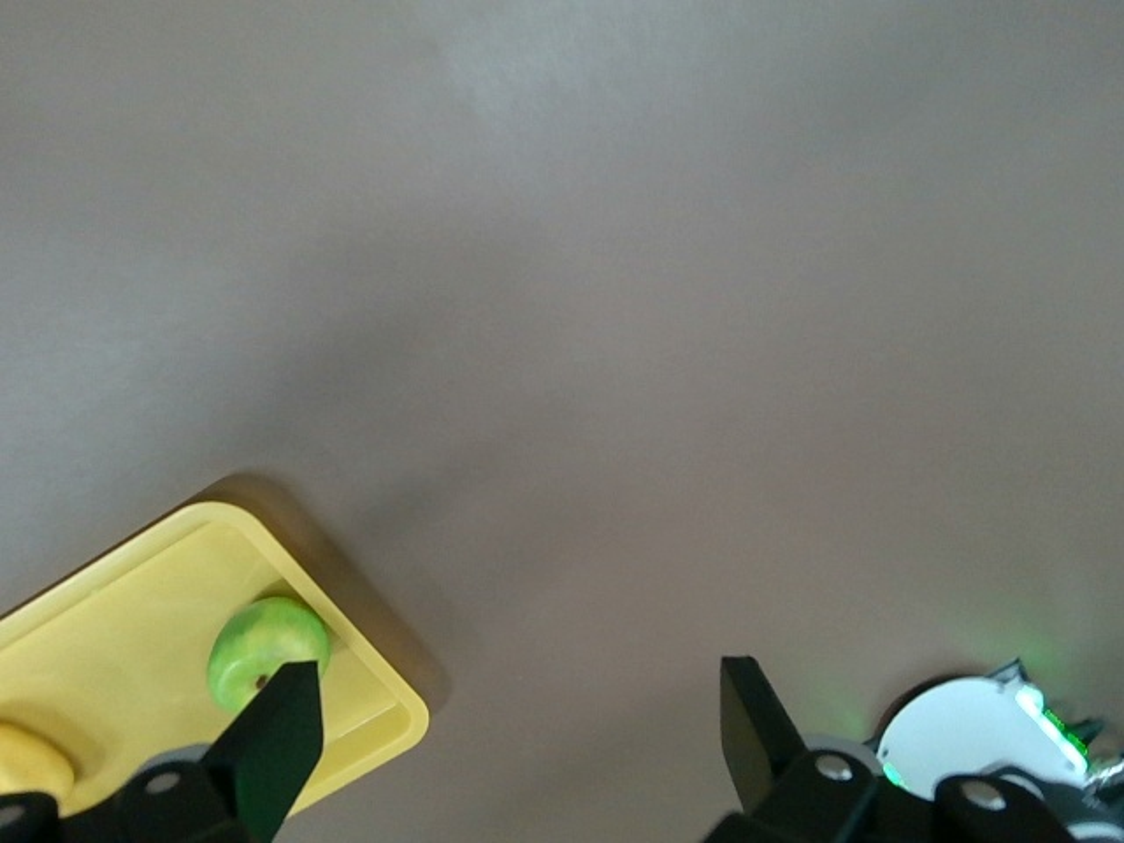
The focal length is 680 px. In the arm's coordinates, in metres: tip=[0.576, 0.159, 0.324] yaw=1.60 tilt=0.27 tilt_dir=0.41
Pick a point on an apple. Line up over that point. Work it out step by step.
Apple: at (260, 648)
Spot straight below the gripper: (495, 341)
Offset right in the image ≈ -0.167 m
Offset up in the image ≈ -0.188 m
Image right, in the arm's axes = (cos(yaw), sin(yaw)) = (cos(1.60), sin(1.60)) = (-0.029, 1.000)
Image up, in the arm's axes = (-sin(yaw), cos(yaw)) = (-1.000, -0.029)
Move = offset right · image right + offset up · image up = -0.167 · (-0.029, 1.000) + (-0.188) · (-1.000, -0.029) = (0.193, -0.162) m
Goal = tip + move = (0.576, 0.159) + (0.193, -0.162) = (0.769, -0.003) m
Length of the move = √(0.193² + (-0.162)²) = 0.252 m
Lined up before the move (within 0.02 m)? 0.252 ≥ 0.02, so no
